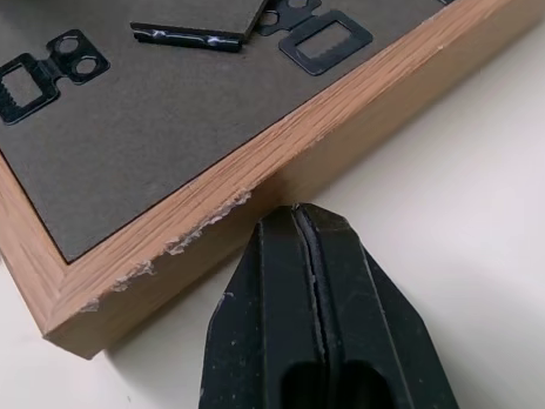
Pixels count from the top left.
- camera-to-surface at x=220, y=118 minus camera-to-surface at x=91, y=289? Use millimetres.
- How much farther the surface at x=220, y=118 is than the surface at x=91, y=289 from the camera: 20 mm.
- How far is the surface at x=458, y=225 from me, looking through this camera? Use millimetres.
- Looking through the camera, the surface at x=458, y=225 is about 112 mm away.
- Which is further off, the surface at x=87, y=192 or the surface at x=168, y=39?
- Between the surface at x=168, y=39 and the surface at x=87, y=192, the one that lies farther from the camera is the surface at x=168, y=39.
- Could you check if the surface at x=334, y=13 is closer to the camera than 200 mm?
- yes
